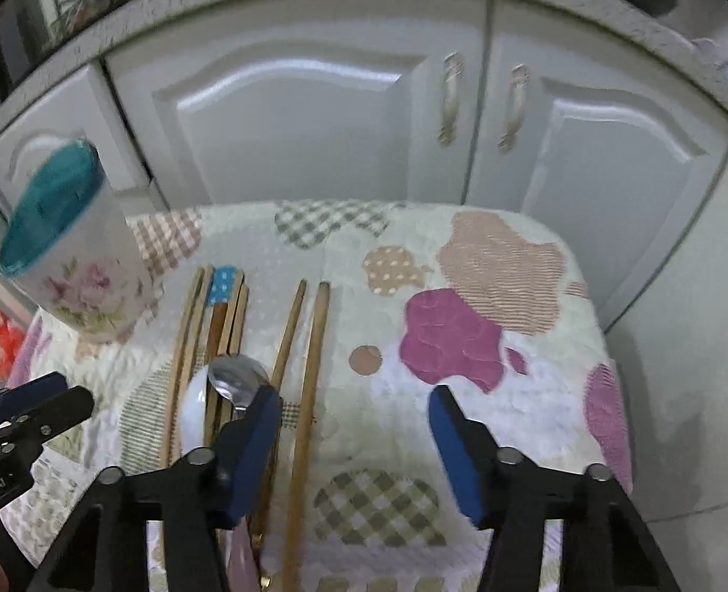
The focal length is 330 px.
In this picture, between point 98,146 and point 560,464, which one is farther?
point 98,146

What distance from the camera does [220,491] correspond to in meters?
0.063

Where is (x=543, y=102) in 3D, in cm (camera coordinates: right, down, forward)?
(19.9, -21.4, 27.0)

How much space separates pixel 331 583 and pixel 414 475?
8.0cm

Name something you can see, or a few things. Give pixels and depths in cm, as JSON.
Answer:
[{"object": "metal spoon", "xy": [236, 382], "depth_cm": 18.7}, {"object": "patchwork tablecloth", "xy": [456, 326], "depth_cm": 22.0}]

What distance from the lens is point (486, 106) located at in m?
0.291

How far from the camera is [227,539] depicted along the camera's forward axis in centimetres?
13.2

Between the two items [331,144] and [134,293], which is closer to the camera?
[134,293]

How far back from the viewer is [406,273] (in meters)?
0.249

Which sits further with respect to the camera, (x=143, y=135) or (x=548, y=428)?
(x=143, y=135)

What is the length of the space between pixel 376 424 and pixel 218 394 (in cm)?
9.7

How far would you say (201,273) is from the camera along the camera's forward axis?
0.834ft

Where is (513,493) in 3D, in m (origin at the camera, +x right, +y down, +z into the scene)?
(0.036, 0.046, 0.060)

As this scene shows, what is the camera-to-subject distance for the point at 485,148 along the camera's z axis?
33.5cm

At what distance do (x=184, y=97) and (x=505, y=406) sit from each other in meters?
0.441

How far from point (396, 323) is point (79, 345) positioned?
0.287m

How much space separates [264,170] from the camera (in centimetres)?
38.2

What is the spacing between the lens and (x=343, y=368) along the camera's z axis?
20.4 centimetres
